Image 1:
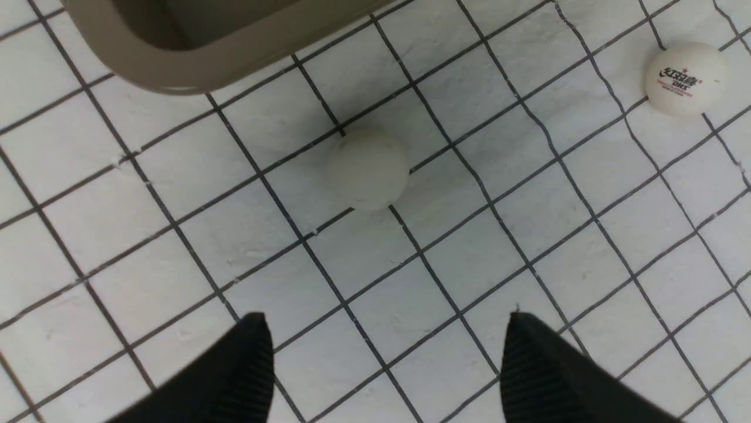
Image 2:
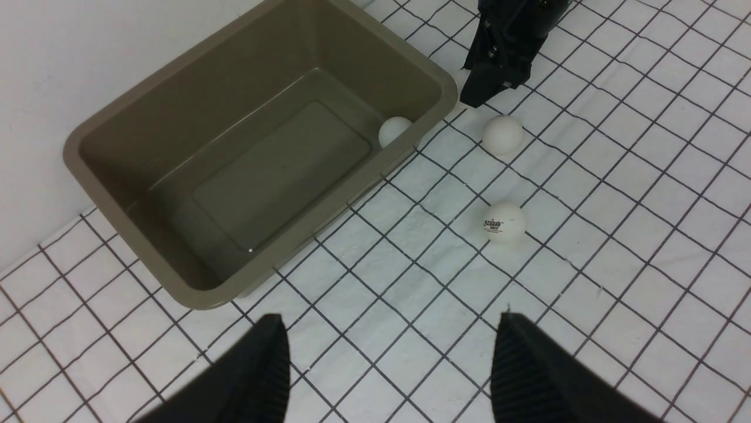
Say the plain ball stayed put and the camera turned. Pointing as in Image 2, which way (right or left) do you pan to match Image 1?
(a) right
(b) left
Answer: (a) right
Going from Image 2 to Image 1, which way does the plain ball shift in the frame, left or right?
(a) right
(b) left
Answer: (b) left
